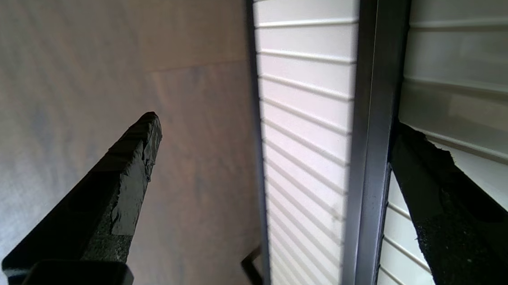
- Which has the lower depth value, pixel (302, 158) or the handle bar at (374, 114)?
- Of pixel (302, 158) and the handle bar at (374, 114), the camera is closer to the handle bar at (374, 114).
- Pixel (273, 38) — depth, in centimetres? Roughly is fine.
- The distance from the camera to pixel (273, 38) is 22 cm.
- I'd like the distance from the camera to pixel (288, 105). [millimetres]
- From the viewpoint of this photo, pixel (288, 105) is 221 mm away.
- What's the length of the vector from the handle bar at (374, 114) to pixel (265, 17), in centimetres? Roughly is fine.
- The vector from the handle bar at (374, 114) to pixel (265, 17) has a length of 13 cm.
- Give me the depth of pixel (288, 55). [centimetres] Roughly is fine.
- From where the picture was taken, pixel (288, 55) is about 20 cm away.
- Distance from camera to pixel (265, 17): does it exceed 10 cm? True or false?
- true
